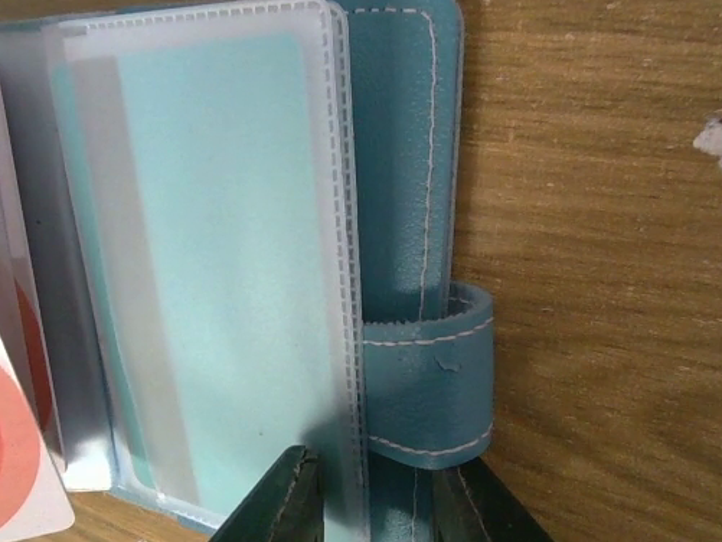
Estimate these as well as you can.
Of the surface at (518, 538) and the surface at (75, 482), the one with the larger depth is the surface at (75, 482).
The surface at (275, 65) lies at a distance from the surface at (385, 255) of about 3.0cm.
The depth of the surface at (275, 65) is 7.7cm.
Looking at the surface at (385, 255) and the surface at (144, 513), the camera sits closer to the surface at (385, 255).
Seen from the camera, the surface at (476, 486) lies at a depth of 7.5cm.
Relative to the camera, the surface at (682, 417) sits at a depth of 7.7cm.
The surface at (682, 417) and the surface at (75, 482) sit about 11.8cm from each other.
